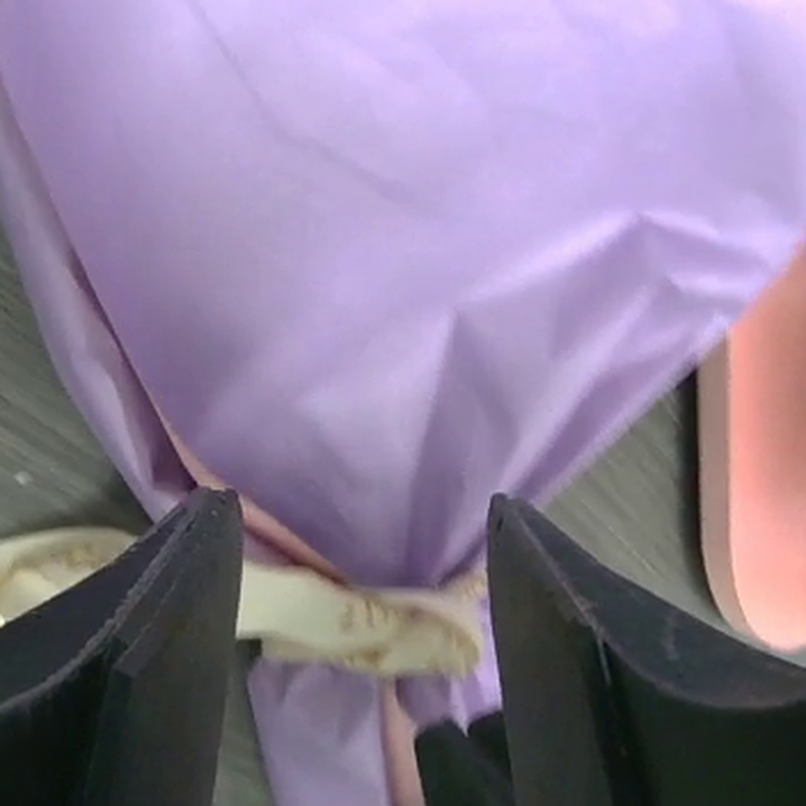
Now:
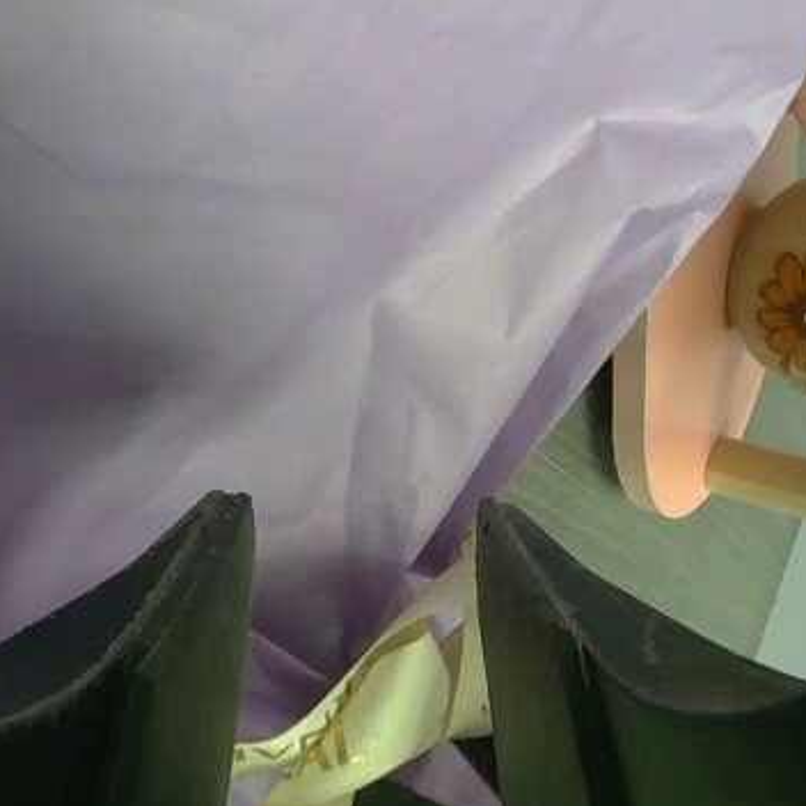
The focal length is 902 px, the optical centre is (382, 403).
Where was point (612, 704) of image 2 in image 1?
on the gripper
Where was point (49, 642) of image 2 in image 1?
on the gripper
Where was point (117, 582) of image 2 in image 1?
on the gripper
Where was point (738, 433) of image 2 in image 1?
out of view
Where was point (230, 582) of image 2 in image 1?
on the gripper
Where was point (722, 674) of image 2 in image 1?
on the gripper
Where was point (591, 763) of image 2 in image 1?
on the gripper
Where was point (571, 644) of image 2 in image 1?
on the gripper
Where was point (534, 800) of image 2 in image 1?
on the gripper
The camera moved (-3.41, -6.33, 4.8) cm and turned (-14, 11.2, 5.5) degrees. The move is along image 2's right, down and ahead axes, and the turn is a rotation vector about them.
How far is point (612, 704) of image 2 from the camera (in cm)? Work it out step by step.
Same point in image 1: it moves with the camera, so can't triangulate
Depth ~ 6.7 cm
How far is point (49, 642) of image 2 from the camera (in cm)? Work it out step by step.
Same point in image 1: it moves with the camera, so can't triangulate
Depth ~ 8.5 cm
